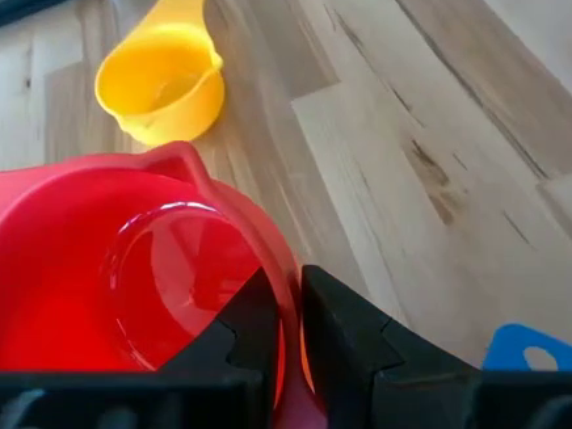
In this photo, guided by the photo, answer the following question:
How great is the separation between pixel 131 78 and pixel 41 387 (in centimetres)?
25.6

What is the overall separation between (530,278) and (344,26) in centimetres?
18.8

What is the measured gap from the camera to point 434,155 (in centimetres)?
22.2

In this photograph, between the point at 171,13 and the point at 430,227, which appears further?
the point at 171,13

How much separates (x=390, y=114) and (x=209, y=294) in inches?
6.37

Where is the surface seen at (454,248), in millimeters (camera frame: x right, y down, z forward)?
(76, 15, 198)

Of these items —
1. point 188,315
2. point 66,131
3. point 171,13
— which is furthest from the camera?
point 66,131

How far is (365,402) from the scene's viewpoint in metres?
0.064

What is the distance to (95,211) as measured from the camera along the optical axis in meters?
0.111

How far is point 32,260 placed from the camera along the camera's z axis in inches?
4.14

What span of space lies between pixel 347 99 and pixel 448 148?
0.210 feet

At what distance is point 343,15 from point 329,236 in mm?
162

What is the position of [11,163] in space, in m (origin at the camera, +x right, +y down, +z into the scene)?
(-0.187, -0.035, 0.274)

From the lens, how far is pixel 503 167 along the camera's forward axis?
0.698 feet

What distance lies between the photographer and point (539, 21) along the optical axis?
251mm

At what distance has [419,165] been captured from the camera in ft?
0.725

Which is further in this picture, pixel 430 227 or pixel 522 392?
pixel 430 227

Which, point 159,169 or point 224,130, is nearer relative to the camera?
point 159,169

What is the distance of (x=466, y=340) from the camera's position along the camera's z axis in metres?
0.179

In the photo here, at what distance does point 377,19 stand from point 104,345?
253mm

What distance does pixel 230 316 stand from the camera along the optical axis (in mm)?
75

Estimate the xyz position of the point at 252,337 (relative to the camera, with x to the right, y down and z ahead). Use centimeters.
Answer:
(-0.5, 1.9, 6.7)

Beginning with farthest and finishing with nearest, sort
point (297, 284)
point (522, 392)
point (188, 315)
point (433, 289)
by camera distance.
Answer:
point (433, 289) → point (188, 315) → point (297, 284) → point (522, 392)
